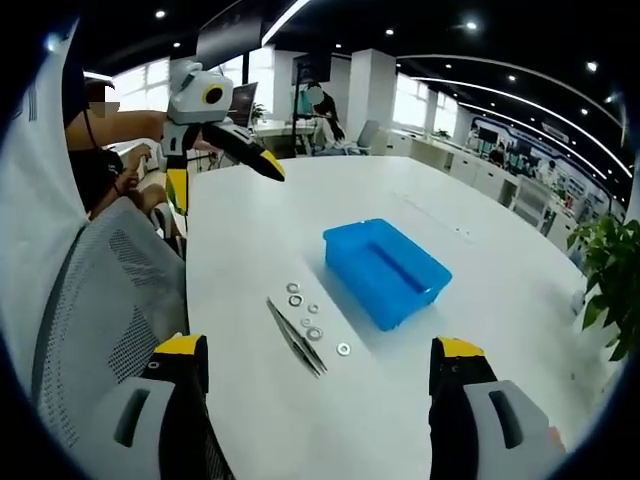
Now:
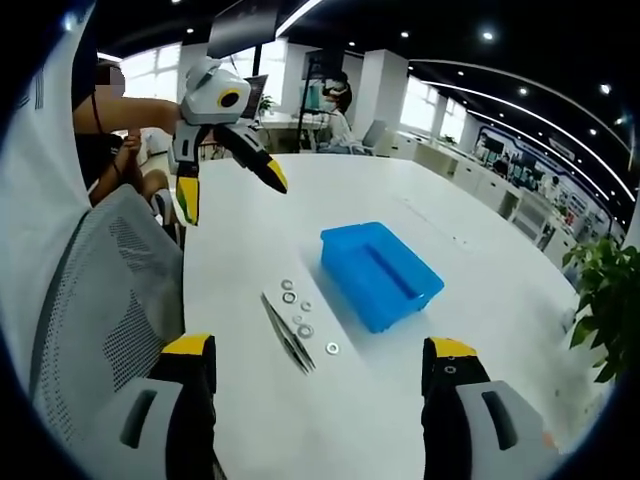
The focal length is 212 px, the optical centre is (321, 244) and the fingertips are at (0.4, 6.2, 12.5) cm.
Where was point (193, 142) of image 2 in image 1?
[181, 139]
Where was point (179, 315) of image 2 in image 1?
[184, 325]
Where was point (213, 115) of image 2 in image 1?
[199, 113]
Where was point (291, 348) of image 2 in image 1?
[301, 351]
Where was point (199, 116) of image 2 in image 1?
[185, 115]
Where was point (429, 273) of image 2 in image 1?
[436, 266]
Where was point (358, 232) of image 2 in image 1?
[361, 230]
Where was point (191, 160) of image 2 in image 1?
[179, 154]
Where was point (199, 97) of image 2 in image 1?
[184, 97]
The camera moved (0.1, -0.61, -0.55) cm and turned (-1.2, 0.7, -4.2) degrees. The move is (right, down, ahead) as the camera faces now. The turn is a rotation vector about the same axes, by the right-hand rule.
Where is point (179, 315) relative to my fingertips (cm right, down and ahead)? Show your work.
In image 1: (184, 325)
Lens distortion: too large to triangulate
Depth by eye ≈ 25.6 cm
Right of the camera ≈ -21.7 cm
Down from the camera ≈ 10.8 cm
Offset = (right, down, depth) - fingertips = (-21.7, 10.8, 25.6) - (0.4, 6.2, 12.5) = (-22.1, 4.6, 13.1) cm
Between the fingers? no
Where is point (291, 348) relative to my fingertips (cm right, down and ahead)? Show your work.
In image 1: (301, 351)
Lens distortion: small
Corrected for the turn = (301, 351) rotated by (1.2, -0.7, 4.2) degrees = (291, 344)
Parallax in y = 344 - 348 = -4 px, too small to triangulate
Depth by eye ≈ 22.1 cm
Right of the camera ≈ -3.5 cm
Down from the camera ≈ 12.0 cm
Offset = (right, down, depth) - fingertips = (-3.5, 12.0, 22.1) - (0.4, 6.2, 12.5) = (-3.9, 5.8, 9.6) cm
Between the fingers? no
